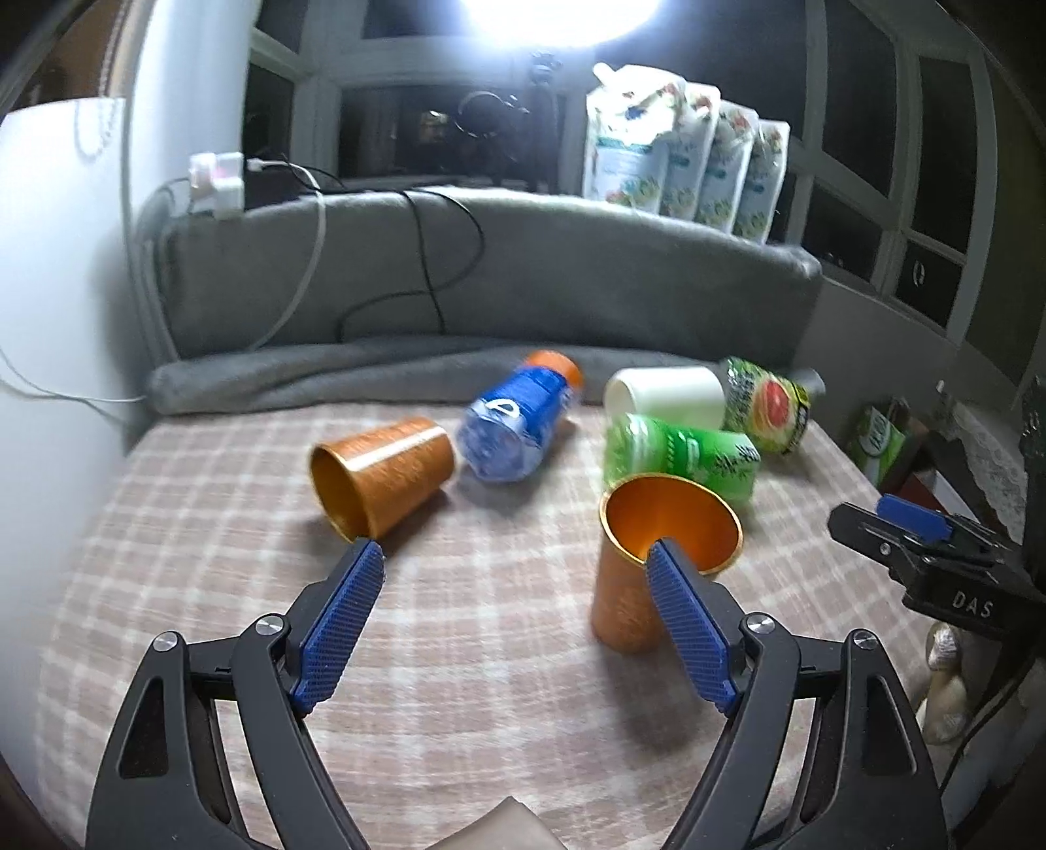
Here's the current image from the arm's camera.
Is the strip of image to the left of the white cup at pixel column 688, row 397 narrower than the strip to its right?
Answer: No.
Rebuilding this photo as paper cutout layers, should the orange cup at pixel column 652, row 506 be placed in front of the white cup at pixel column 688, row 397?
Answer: Yes.
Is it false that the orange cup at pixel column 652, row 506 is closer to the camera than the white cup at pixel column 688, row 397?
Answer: No.
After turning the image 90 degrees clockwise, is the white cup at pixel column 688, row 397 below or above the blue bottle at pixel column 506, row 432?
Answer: Below.
